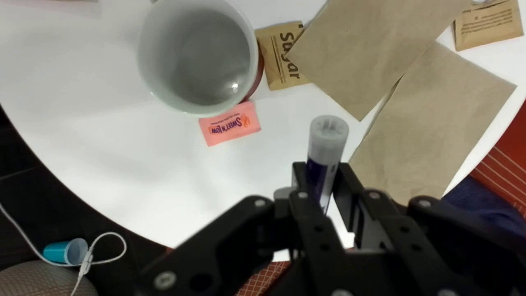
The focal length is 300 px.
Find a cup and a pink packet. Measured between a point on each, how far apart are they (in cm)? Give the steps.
Cup: at (198, 54), depth: about 30.1 cm
Pink packet: at (223, 128), depth: about 32.1 cm
Gap across the image: about 7.5 cm
Depth gap = 32.1 - 30.1 = 2.0 cm
Distance = sqrt(gap across the image^2 + depth gap^2) = sqrt(7.5^2 + 2.0^2) = 7.8 cm
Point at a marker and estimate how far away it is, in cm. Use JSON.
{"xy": [329, 128], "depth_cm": 14.6}
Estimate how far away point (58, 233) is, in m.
1.193
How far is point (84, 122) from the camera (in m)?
0.329
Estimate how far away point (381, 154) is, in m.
0.328
